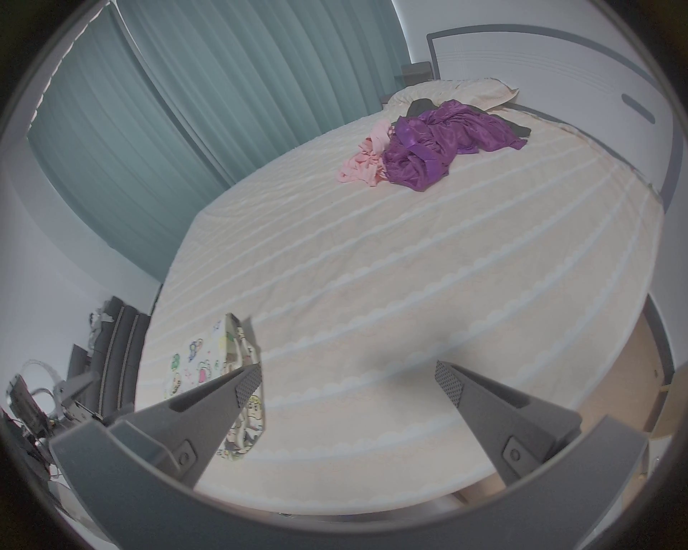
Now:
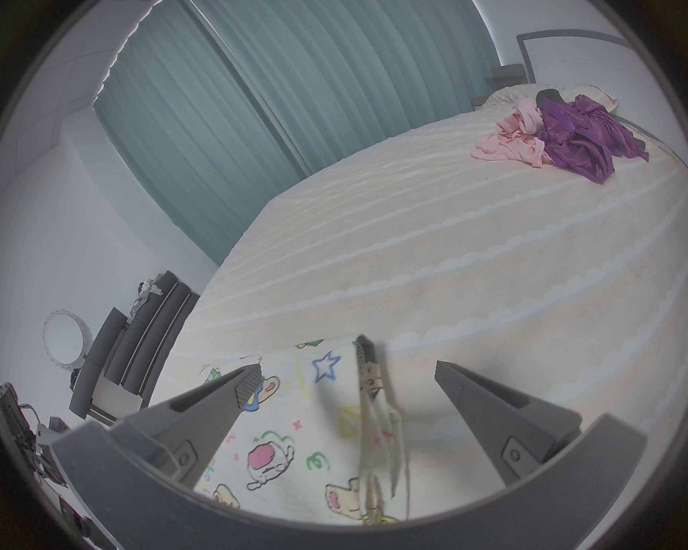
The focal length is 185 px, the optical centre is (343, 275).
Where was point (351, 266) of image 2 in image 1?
[244, 279]
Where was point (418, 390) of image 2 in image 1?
[265, 337]
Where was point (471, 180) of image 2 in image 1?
[322, 205]
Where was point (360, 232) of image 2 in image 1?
[251, 253]
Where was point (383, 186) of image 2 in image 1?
[272, 211]
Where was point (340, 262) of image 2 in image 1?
[239, 276]
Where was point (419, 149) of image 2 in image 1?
[307, 167]
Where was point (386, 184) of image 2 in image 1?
[274, 208]
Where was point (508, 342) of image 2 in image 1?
[301, 312]
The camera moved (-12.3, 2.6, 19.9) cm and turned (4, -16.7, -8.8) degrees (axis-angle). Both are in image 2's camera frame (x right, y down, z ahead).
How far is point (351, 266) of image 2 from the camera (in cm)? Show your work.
Match in image 1: (244, 279)
Lens distortion: too large to triangulate
Depth ≈ 27.1 cm
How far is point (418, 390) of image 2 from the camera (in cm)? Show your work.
Match in image 1: (265, 337)
Lens distortion: too large to triangulate
Depth ≈ 12.8 cm
